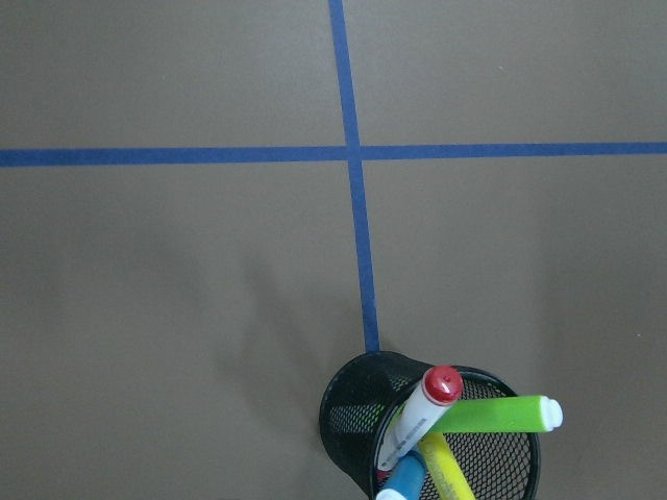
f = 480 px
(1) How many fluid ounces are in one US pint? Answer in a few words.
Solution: 16 US fluid ounces
(2) quick check: the cup located at 349,411 or pixel 558,399 closer to cam?
Solution: The cup located at 349,411 is the nearer one.
(3) Between the cup located at 349,411 and pixel 283,189, what's the distance?
Solution: About 142 mm.
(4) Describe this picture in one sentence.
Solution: A black mesh holder with several colourful markers in it is near the bottom of a grey surface crossed by blue lines.
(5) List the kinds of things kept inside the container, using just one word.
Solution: Markers
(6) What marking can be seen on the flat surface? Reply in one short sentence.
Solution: Two straight blue lines cross each other on it.
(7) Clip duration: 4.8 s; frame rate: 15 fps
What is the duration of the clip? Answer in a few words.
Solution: 4.8 seconds
(8) How far is pixel 623,414 to pixel 589,141?
Solution: Close to 217 mm.
